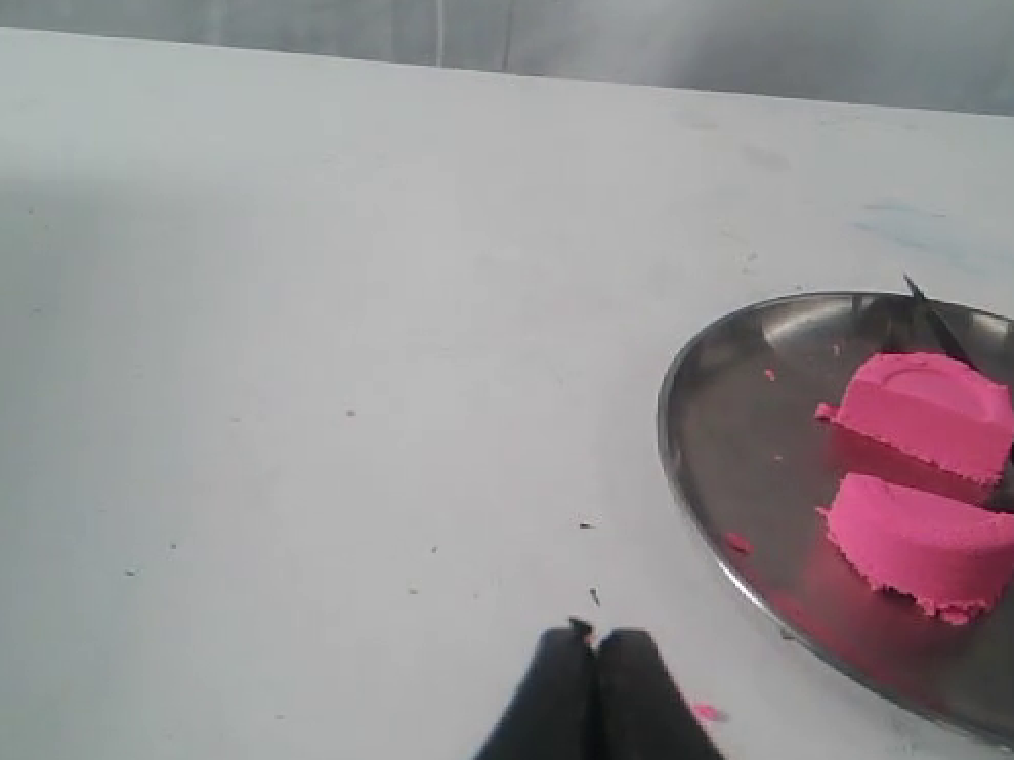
Does the width of the chunks at [926, 414] exceed 1.3 inches?
A) No B) Yes
B) Yes
Where along the depth axis is the chunks at [926, 414], counting from the camera?
A) 16.0 inches B) 10.9 inches C) 7.5 inches D) 5.1 inches
A) 16.0 inches
